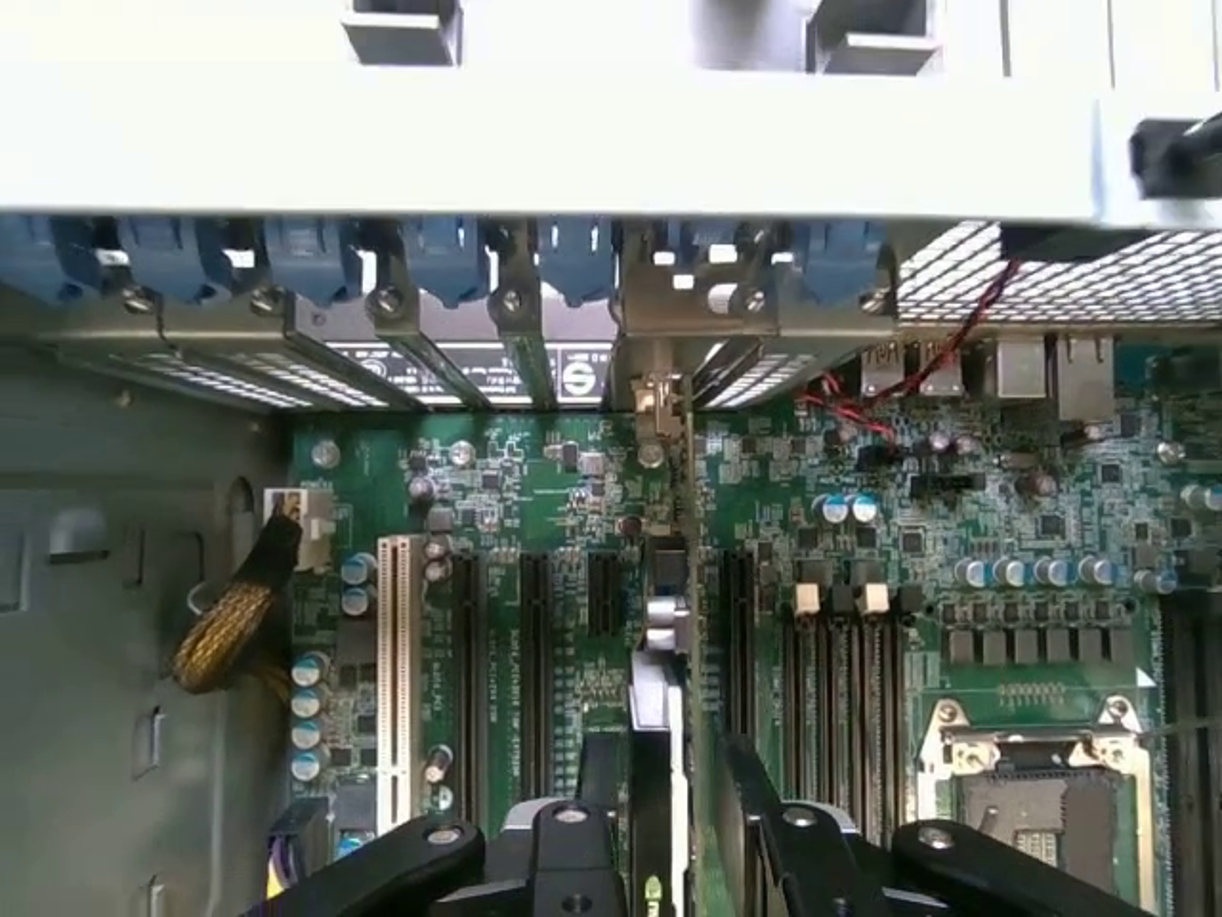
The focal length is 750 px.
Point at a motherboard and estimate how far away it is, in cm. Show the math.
Position in the image: (930, 591)
Opposite edges: (294, 636), (1174, 632)
Apparent size = sqrt((1174 - 294)^2 + (636 - 632)^2) = 880 px
Actual size: about 27.8 cm
Depth = focal length * actual size / apparent size = 750 * 27.8 / 880 = 23.7 cm
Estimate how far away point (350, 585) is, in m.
0.228
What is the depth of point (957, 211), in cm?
8.6
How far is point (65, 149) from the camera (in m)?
0.080
